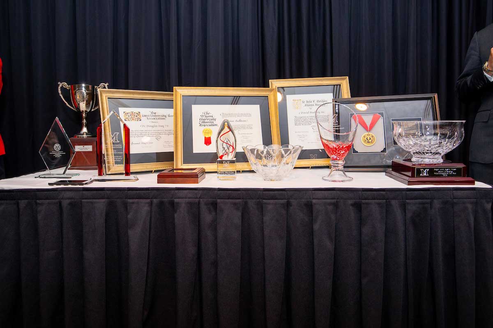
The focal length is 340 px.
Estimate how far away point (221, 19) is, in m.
1.778
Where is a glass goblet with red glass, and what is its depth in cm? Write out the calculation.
Pixel: (335, 137)
Endpoints: (333, 102), (339, 182)
Size in the image = √((339 − 333)² + (182 − 102)²) = 80 px
True size ≈ 28.5 cm
Distance from the camera = focal length × true size / size in the image = 340 × 28.5 / 80 = 121.1 cm
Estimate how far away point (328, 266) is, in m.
1.068
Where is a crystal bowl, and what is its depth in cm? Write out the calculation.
Pixel: (428, 138)
Endpoints: (394, 138), (463, 137)
Size in the image = √((463 − 394)² + (138 − 137)²) = 69 px
True size ≈ 22.6 cm
Distance from the camera = focal length × true size / size in the image = 340 × 22.6 / 69 = 111.4 cm
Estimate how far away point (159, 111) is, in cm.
147.1
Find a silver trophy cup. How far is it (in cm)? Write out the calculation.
Pixel: (82, 101)
Endpoints: (79, 84), (88, 137)
Size in the image = √((88 − 79)² + (137 − 84)²) = 54 px
True size ≈ 26.0 cm
Distance from the camera = focal length × true size / size in the image = 340 × 26.0 / 54 = 163.7 cm
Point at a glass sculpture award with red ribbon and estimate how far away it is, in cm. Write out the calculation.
Pixel: (114, 150)
Endpoints: (111, 110), (115, 180)
Size in the image = √((115 − 111)² + (180 − 110)²) = 70 px
True size ≈ 25.8 cm
Distance from the camera = focal length × true size / size in the image = 340 × 25.8 / 70 = 125.3 cm
